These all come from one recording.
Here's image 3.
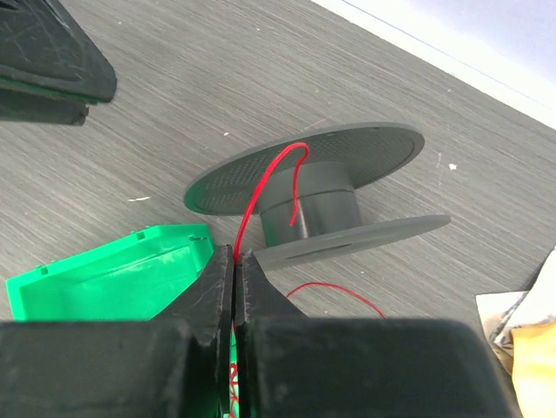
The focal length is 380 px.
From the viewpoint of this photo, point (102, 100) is 12.6 centimeters away.
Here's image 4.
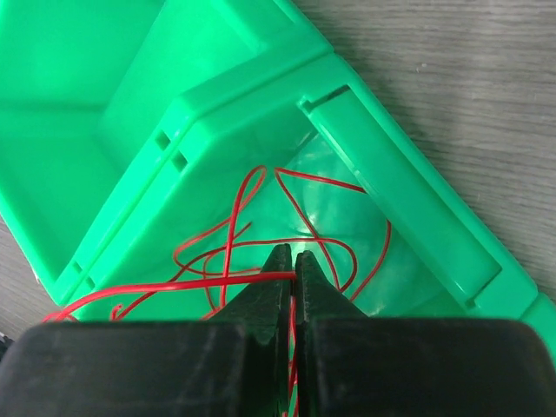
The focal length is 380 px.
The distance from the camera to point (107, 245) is 17.1 centimeters.
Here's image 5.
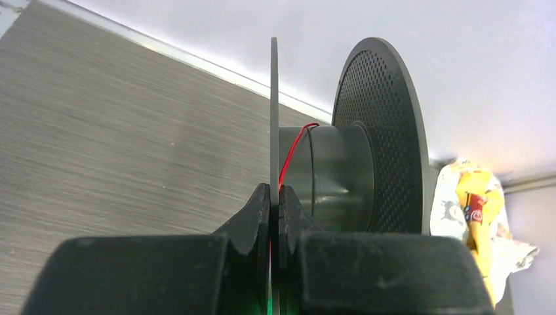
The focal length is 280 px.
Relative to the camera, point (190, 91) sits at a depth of 50.4 centimeters.
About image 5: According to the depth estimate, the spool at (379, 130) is 15.8 centimeters from the camera.
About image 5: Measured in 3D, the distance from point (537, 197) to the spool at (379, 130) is 83.8 centimeters.
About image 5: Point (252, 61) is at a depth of 53.5 centimeters.
